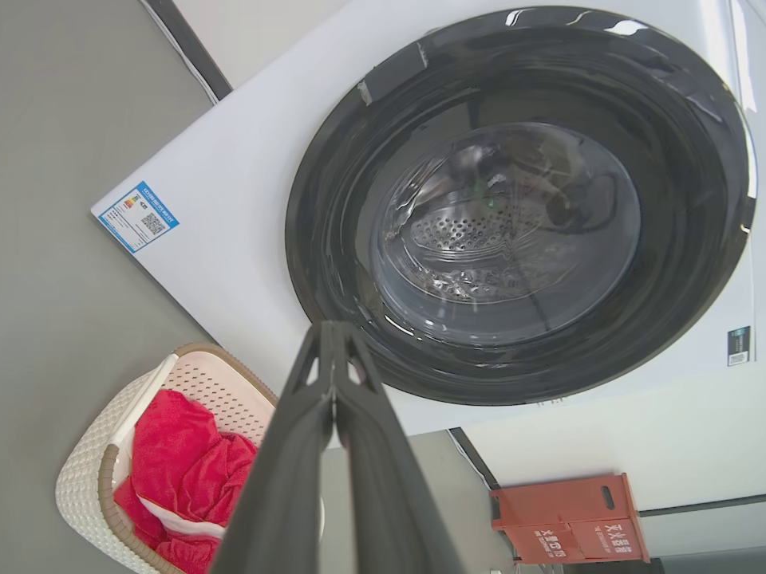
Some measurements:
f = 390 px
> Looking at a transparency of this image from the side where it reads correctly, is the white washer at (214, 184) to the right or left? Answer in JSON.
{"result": "left"}
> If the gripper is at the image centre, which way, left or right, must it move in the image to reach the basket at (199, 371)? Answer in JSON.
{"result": "left"}
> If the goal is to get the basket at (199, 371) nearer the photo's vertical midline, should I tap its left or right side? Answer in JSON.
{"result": "left"}
